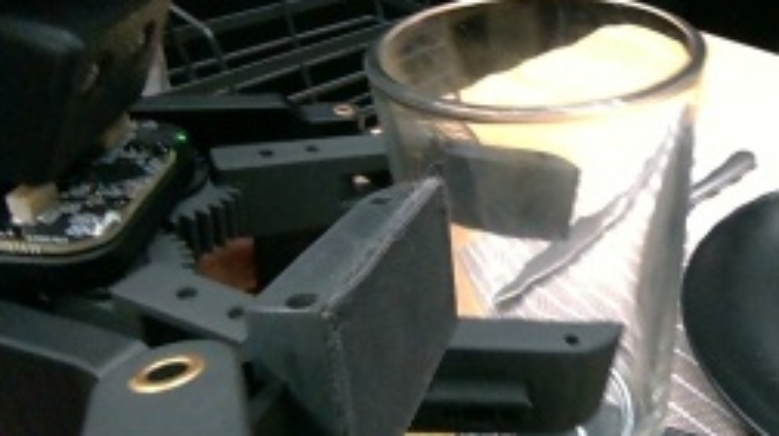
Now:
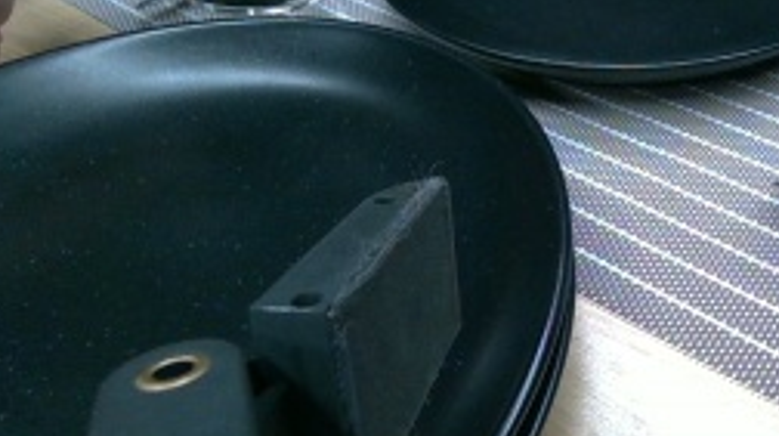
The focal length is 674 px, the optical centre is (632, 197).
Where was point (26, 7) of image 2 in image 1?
hidden
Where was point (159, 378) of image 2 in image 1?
on the gripper
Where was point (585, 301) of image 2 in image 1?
out of view
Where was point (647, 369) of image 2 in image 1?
out of view
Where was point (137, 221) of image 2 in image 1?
out of view
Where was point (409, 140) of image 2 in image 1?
out of view
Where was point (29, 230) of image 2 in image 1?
out of view
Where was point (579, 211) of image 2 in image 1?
out of view
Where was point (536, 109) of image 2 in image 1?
out of view
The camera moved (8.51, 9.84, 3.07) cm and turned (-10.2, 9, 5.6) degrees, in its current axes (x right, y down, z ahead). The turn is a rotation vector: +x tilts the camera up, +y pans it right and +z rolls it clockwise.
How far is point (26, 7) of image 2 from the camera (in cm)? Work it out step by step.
Match in image 1: hidden, so can't triangulate
Depth by eye ≈ 30.7 cm
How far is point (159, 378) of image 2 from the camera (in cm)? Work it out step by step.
Match in image 1: it moves with the camera, so can't triangulate
Depth by eye ≈ 6.2 cm
